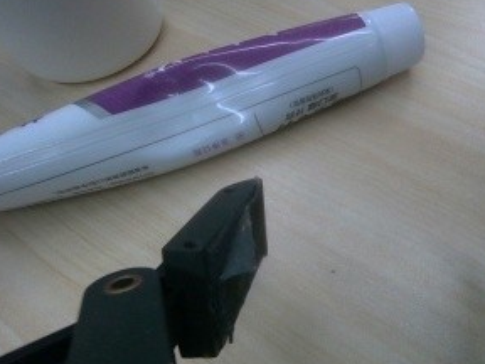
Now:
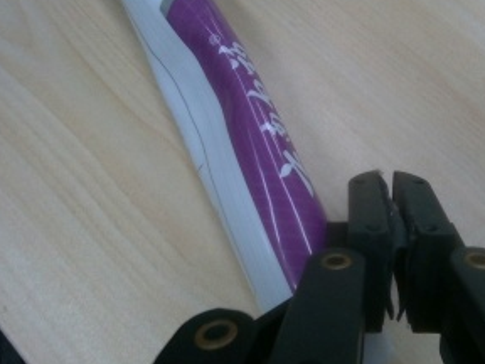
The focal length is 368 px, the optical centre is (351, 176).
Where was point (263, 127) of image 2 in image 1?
moved
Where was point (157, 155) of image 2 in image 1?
hidden
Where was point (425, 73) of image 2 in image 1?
[355, 154]
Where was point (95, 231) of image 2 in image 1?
out of view
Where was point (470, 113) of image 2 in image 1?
[410, 183]
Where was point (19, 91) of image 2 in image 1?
out of view
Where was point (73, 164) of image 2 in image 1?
out of view
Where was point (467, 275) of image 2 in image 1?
on the gripper
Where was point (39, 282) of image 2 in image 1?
out of view
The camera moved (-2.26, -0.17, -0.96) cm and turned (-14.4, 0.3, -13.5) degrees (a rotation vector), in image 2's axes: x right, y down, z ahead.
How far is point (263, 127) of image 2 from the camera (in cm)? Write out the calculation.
Same point in image 1: it moved, so can't triangulate
Estimated depth ≈ 9.0 cm
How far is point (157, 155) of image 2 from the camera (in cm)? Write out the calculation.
Same point in image 1: hidden, so can't triangulate
Estimated depth ≈ 13.3 cm
